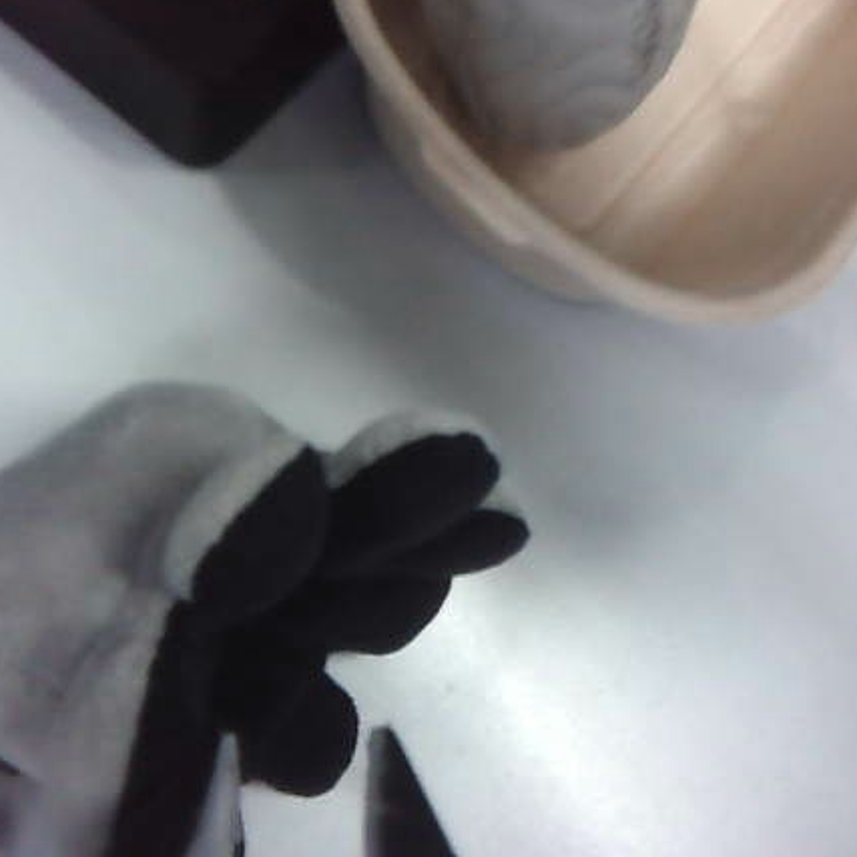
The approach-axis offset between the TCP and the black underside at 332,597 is 3.5 cm.
